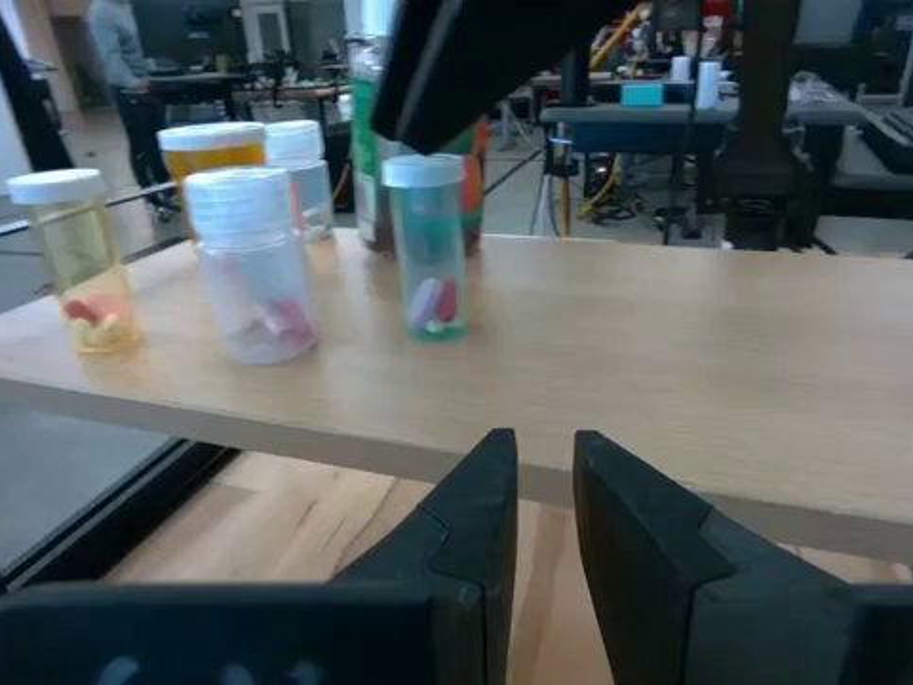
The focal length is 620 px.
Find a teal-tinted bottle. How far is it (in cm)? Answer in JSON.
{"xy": [425, 257], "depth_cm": 21.0}
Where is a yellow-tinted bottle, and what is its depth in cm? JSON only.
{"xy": [77, 257], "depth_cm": 21.1}
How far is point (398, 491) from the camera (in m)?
0.371
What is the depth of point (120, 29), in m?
3.227
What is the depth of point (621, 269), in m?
0.283
